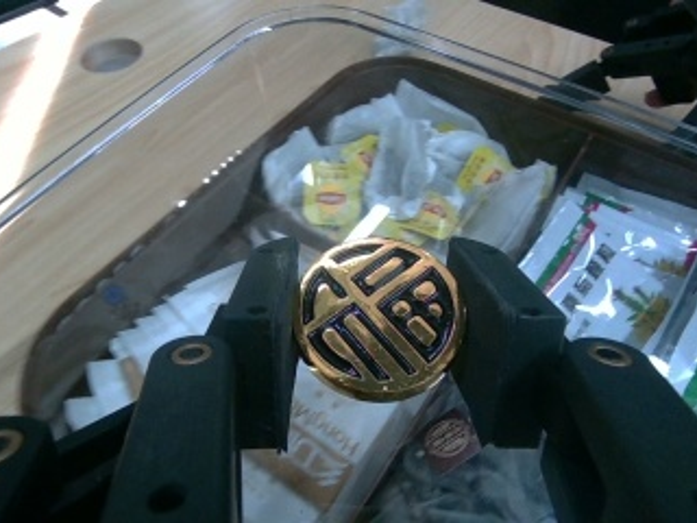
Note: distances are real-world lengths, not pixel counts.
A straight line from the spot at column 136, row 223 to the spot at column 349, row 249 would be 0.210 m long.
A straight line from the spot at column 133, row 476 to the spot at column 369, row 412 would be 0.143 m long.
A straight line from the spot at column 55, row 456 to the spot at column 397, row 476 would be 0.127 m long.
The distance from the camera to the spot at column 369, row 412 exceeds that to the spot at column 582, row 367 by 0.115 m.
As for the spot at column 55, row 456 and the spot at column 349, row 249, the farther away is the spot at column 349, row 249.
